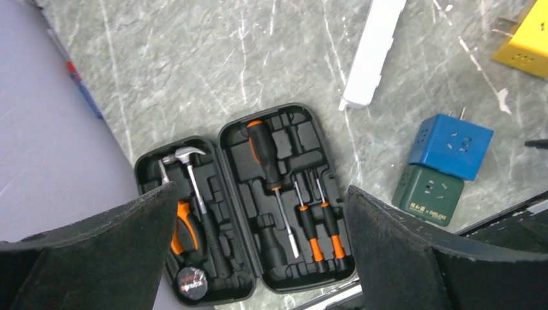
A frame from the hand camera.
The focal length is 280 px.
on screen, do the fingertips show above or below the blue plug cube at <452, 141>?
below
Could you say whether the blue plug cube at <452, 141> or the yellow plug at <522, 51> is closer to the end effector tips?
blue plug cube
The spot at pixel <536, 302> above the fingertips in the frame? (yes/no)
no
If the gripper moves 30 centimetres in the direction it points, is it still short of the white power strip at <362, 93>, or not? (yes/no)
no
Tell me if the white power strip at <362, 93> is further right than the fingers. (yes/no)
yes
